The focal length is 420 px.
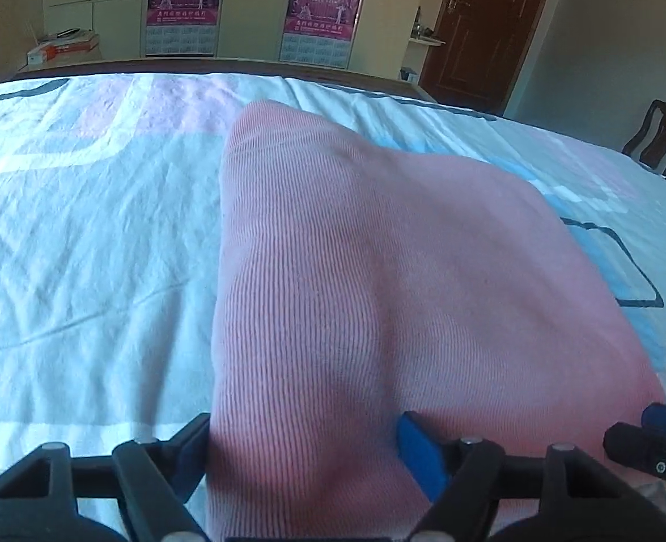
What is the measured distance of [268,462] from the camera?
0.113 meters

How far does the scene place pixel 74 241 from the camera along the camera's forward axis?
213 mm

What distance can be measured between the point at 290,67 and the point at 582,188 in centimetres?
157.4

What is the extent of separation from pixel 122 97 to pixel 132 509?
426 mm

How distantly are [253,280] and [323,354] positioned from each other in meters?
0.040

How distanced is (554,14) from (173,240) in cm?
367.4

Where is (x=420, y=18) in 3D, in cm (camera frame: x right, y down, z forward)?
(62.4, -177.3, 252.4)

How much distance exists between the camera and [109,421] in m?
0.142

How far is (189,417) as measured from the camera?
152 mm

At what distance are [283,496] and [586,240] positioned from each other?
358mm

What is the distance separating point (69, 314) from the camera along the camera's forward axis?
0.175 m

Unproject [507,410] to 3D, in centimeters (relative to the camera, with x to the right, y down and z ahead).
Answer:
(7.2, 5.5, 15.5)

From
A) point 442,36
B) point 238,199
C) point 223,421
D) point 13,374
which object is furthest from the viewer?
point 442,36

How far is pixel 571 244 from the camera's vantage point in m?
0.274

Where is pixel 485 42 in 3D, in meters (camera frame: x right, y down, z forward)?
(1.182, -1.788, 2.777)

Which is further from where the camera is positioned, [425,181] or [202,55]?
[202,55]

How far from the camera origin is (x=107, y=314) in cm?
18.0

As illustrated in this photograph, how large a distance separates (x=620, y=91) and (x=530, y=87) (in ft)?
3.139

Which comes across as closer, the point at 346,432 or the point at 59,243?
the point at 346,432

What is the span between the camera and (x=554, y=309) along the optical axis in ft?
0.696

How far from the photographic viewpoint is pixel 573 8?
93.96 inches

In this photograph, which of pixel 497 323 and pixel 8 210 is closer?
pixel 497 323

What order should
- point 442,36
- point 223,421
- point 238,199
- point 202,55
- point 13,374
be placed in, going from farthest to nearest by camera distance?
point 442,36 > point 202,55 > point 238,199 > point 13,374 > point 223,421
